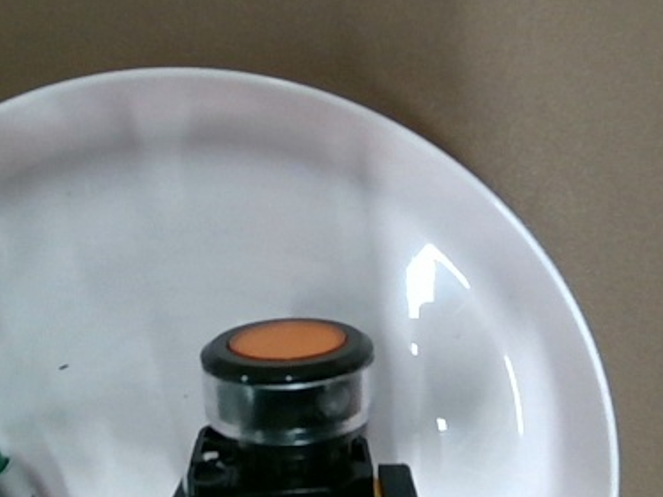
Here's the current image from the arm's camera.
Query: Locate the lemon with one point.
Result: No lemon in this image.
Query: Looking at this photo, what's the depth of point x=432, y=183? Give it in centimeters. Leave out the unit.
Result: 14.4
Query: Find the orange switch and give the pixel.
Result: x=289, y=386
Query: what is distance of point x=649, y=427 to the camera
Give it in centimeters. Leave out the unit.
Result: 16.5
